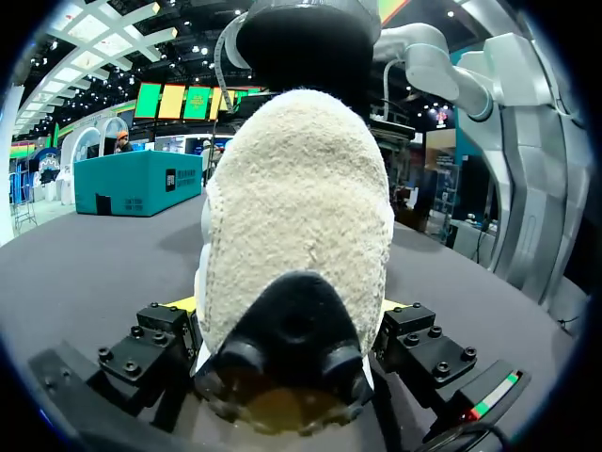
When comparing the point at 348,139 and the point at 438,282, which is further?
the point at 438,282

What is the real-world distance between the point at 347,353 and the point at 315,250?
0.120 ft

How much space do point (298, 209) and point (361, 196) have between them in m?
0.024

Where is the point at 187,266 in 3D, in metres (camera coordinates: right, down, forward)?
(-0.111, 0.043, 0.183)

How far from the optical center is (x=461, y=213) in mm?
1279

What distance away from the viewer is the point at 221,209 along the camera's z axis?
67 millimetres

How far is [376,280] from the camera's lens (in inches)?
2.62

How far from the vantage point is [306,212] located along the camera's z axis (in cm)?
6.6

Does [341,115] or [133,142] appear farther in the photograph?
[133,142]

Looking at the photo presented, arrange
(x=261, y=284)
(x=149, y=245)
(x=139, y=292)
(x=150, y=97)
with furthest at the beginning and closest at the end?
(x=150, y=97)
(x=149, y=245)
(x=139, y=292)
(x=261, y=284)

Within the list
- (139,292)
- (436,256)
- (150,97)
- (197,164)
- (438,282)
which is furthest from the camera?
(150,97)

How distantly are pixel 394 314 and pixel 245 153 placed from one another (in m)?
0.094

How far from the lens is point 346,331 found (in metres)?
0.057

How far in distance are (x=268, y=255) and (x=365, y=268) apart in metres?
0.034

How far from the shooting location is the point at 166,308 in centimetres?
7.3

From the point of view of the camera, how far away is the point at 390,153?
2.437 metres

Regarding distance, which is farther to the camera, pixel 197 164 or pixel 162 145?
pixel 162 145

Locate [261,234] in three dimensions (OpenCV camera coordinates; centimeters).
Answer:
(-1.1, 0.3, 6.5)

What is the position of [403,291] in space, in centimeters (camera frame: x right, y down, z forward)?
(11.1, 6.7, 17.3)

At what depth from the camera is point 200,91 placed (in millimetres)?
4196

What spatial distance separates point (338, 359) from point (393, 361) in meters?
0.036

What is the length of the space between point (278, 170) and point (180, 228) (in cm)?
29.4

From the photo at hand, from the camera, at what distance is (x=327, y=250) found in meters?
0.064
